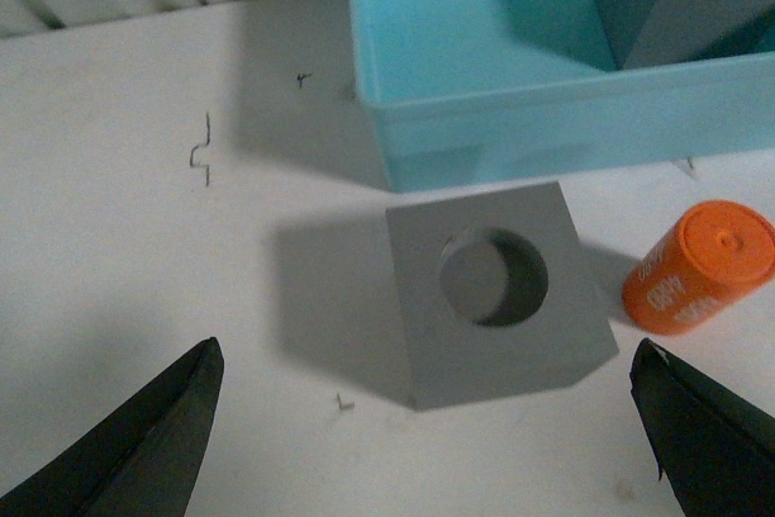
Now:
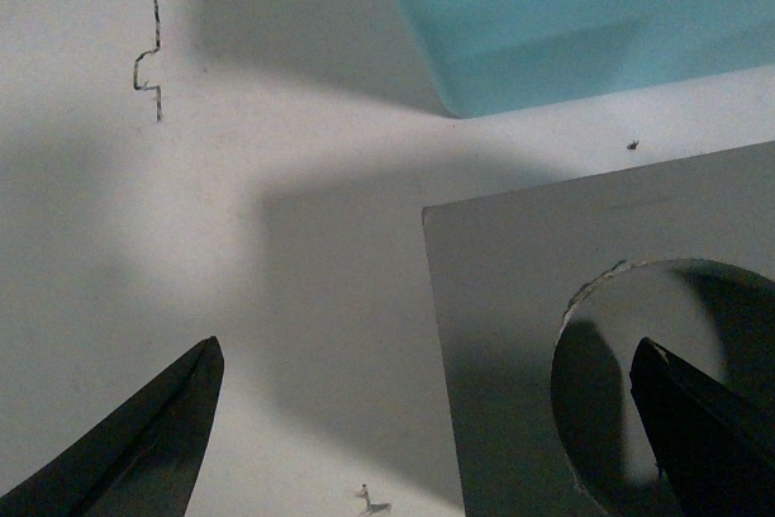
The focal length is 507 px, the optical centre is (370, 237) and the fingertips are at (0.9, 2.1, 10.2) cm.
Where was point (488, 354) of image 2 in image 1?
[413, 263]
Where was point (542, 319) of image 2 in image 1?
[434, 248]
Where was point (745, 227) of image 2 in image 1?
[516, 216]
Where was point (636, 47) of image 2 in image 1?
[481, 159]
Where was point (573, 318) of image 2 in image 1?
[448, 253]
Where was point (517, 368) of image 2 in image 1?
[425, 267]
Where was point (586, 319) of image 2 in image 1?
[454, 257]
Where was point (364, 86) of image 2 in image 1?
[342, 173]
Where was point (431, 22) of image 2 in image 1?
[387, 140]
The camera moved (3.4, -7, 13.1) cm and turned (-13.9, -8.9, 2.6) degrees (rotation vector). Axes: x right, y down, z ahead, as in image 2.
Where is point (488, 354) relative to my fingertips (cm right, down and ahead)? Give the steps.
Same point in image 1: (413, 263)
Lens distortion: small
With the camera's turn undone = (413, 263) rotated by (13.9, 8.9, -2.6) degrees = (494, 134)
Shift in y = 134 - 354 = -220 px
Pixels from centre = 134 - 237 = -103 px
Depth = (focal length × move down - pixels from centre × move ahead) / shift = (507 × (-7) - (-103) × 13.1) / (-220) = (-3549 - (-1349.3)) / (-220) = -2199.7 / (-220) = 10.0 cm
Right of the camera = (x - centre x) × depth / focal length = (488 - 370) × 10.0 / 507 = 2.3 cm
Down from the camera = (y - centre y) × depth / focal length = (354 - 237) × 10.0 / 507 = 2.3 cm
Offset = (right, down, depth) - fingertips = (2.3, 2.3, 10.0) - (0.9, 2.1, 10.2) = (1.4, 0.2, -0.2) cm
Would the fingertips close on that exact spot? yes
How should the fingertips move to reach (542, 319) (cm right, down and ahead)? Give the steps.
Same point in image 1: (434, 248)
Lens distortion: small
With the camera's turn undone = (434, 248) rotated by (13.9, 8.9, -2.6) degrees = (517, 116)
Shift in y = 116 - 319 = -203 px
Pixels from centre = 116 - 237 = -121 px
Depth = (focal length × move down - pixels from centre × move ahead) / shift = (507 × (-7) - (-121) × 13.1) / (-203) = (-3549 - (-1585.1)) / (-203) = -1963.9 / (-203) = 9.7 cm
Right of the camera = (x - centre x) × depth / focal length = (542 - 370) × 9.7 / 507 = 3.3 cm
Down from the camera = (y - centre y) × depth / focal length = (319 - 237) × 9.7 / 507 = 1.6 cm
Offset = (right, down, depth) - fingertips = (3.3, 1.6, 9.7) - (0.9, 2.1, 10.2) = (2.4, -0.5, -0.5) cm
Would the fingertips close on that exact spot? maybe
